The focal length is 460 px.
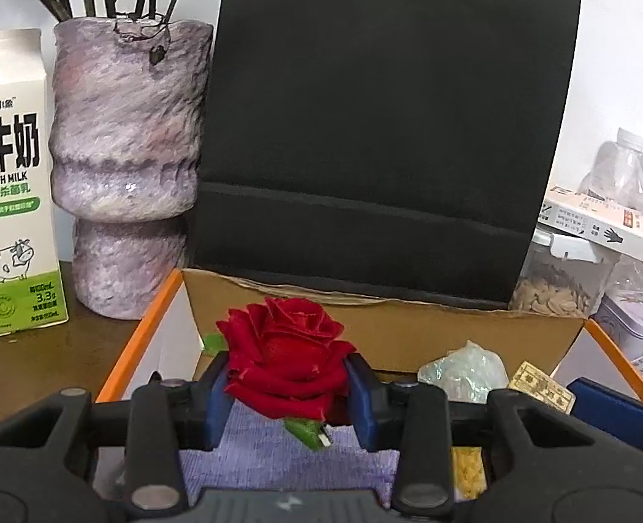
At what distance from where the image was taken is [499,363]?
0.940 feet

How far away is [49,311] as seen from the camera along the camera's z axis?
1.046 feet

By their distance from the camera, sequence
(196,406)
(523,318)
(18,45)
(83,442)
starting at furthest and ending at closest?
(523,318), (18,45), (196,406), (83,442)

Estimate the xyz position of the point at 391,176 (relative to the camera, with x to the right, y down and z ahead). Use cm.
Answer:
(4.9, -5.9, 31.2)

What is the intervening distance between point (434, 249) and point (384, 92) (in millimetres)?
119

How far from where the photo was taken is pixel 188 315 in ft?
1.010

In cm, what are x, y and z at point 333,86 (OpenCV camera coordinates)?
(0.9, -11.5, 28.7)

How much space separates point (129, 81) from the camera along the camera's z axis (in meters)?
0.264

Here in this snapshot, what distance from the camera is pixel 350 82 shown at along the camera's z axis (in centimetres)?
28.6

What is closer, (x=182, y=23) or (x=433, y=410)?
(x=433, y=410)

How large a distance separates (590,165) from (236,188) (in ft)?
1.225

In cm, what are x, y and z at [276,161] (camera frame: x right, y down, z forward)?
(-3.0, -6.8, 30.7)

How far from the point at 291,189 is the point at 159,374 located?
15.2 centimetres

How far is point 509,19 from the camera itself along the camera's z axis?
0.261 metres

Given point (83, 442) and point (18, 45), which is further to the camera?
point (18, 45)

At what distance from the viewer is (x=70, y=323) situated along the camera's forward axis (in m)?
0.334

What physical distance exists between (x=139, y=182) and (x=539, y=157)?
0.285m

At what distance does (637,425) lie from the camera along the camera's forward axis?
0.139 m

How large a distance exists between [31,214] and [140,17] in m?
0.159

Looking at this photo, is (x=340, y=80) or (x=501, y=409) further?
(x=340, y=80)

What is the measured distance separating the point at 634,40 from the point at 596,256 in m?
0.256

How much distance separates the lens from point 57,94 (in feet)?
0.887

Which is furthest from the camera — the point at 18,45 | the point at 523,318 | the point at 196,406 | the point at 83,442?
the point at 523,318
